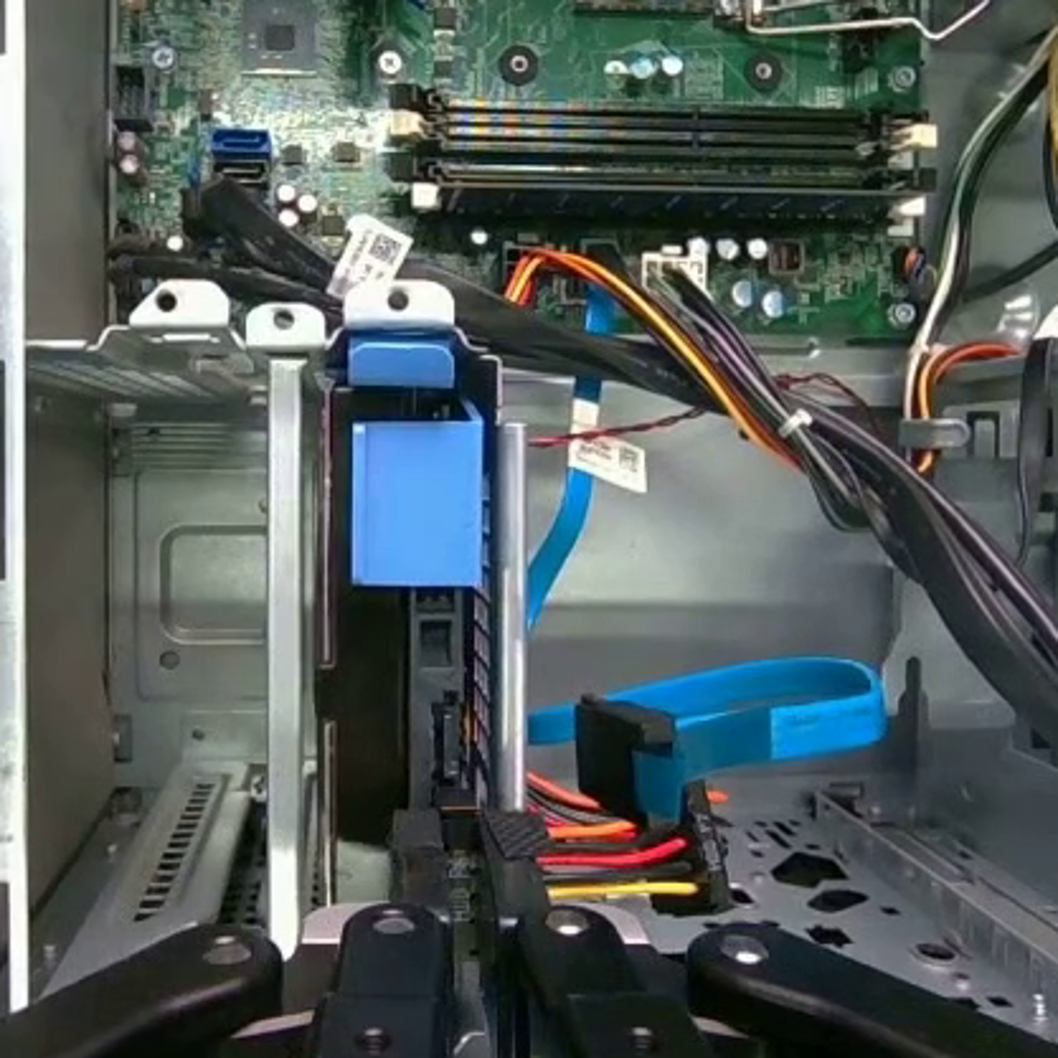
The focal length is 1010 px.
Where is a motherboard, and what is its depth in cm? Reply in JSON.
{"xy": [485, 52], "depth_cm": 30.1}
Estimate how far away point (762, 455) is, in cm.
32.5
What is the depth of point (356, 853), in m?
0.165
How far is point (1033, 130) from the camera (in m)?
0.315
